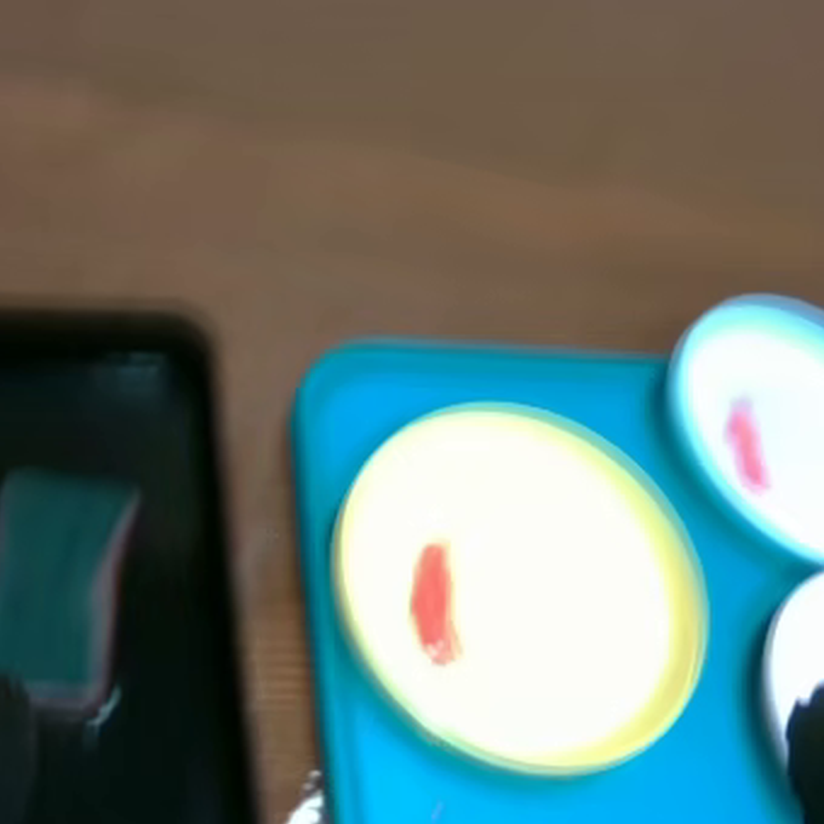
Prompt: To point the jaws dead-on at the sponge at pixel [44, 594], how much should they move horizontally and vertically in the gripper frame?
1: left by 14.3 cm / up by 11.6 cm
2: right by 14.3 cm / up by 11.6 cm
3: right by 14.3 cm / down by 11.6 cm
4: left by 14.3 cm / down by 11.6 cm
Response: 4: left by 14.3 cm / down by 11.6 cm

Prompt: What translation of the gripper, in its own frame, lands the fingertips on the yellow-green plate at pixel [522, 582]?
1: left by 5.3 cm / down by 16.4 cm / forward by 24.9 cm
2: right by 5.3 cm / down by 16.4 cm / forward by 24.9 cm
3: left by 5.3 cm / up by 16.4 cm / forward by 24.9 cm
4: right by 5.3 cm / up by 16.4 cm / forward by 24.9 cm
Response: 2: right by 5.3 cm / down by 16.4 cm / forward by 24.9 cm

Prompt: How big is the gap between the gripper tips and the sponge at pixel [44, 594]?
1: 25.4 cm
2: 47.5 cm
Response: 1: 25.4 cm

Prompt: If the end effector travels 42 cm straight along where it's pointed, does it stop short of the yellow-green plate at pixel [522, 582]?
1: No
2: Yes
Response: 1: No

